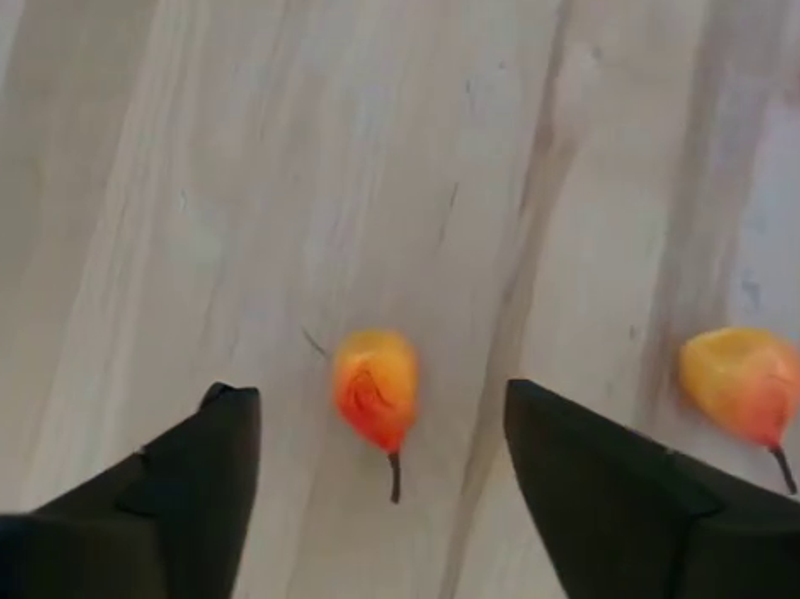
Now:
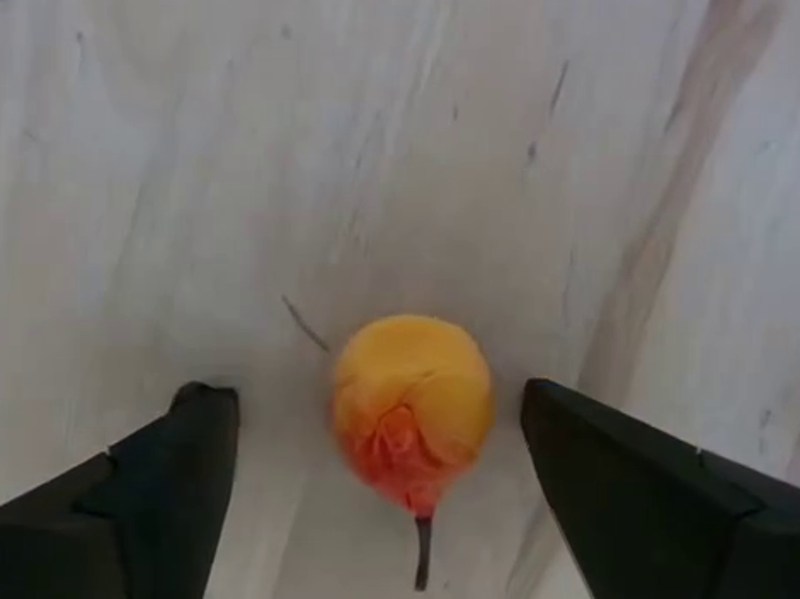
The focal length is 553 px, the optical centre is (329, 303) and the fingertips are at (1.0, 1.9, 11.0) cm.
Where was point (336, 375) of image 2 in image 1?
[332, 366]
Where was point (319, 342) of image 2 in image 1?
[323, 353]
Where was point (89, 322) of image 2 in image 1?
[190, 349]
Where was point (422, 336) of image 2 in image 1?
[379, 337]
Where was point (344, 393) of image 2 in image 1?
[335, 374]
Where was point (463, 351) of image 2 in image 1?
[402, 346]
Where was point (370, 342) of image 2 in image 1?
[350, 345]
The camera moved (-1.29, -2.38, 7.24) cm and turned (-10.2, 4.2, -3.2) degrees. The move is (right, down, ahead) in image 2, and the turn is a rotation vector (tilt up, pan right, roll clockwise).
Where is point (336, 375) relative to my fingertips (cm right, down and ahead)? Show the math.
In image 1: (332, 366)
Lens distortion: small
Without the rotation = (332, 366) rotated by (10.2, -4.2, 3.2) degrees = (291, 266)
Shift in y = 266 - 375 = -109 px
Pixels from centre = 266 - 303 = -37 px
Depth = (focal length · move down - pixels from centre · move ahead) / shift = (553 · (-2.38) - (-37) · 7.24) / (-109) = (-1316.14 - (-267.88)) / (-109) = -1048.26 / (-109) = 9.6 cm
Right of the camera = (x - centre x) · depth / focal length = (336 - 329) · 9.6 / 553 = 0.1 cm
Down from the camera = (y - centre y) · depth / focal length = (375 - 303) · 9.6 / 553 = 1.2 cm
From the fingertips = (right, down, depth) - fingertips = (0.1, 1.2, 9.6) - (1.0, 1.9, 11.0) = (-0.9, -0.7, -1.4) cm
If I closed now, would that point be between the fingertips? maybe
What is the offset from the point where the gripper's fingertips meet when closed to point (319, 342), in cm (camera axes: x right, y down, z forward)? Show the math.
In image 1: (323, 353)
Lens distortion: small
Without the rotation = (323, 353) rotated by (10.2, -4.2, 3.2) degrees = (282, 253)
Shift in y = 253 - 342 = -89 px
Pixels from centre = 253 - 303 = -50 px
Depth = (focal length · move down - pixels from centre · move ahead) / shift = (553 · (-2.38) - (-50) · 7.24) / (-89) = (-1316.14 - (-362)) / (-89) = -954.14 / (-89) = 10.7 cm
Right of the camera = (x - centre x) · depth / focal length = (319 - 329) · 10.7 / 553 = -0.2 cm
Down from the camera = (y - centre y) · depth / focal length = (342 - 303) · 10.7 / 553 = 0.8 cm
From the fingertips = (right, down, depth) - fingertips = (-0.2, 0.8, 10.7) - (1.0, 1.9, 11.0) = (-1.2, -1.1, -0.3) cm
If I closed now, would that point be between the fingertips? maybe
